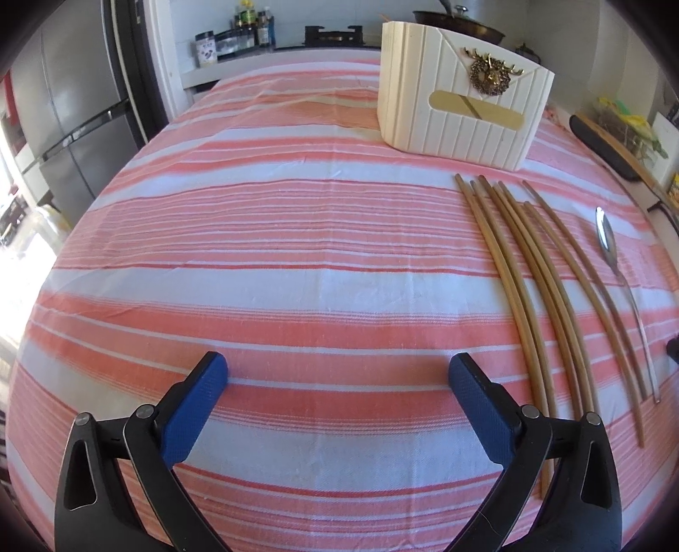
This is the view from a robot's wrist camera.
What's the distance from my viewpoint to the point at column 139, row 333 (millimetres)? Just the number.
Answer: 114
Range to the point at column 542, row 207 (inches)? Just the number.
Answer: 7.1
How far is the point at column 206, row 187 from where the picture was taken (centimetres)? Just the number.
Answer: 18.6
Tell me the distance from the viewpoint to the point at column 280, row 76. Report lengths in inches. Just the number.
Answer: 16.8
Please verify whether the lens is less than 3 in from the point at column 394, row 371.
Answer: nope
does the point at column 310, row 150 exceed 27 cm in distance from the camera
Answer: nope
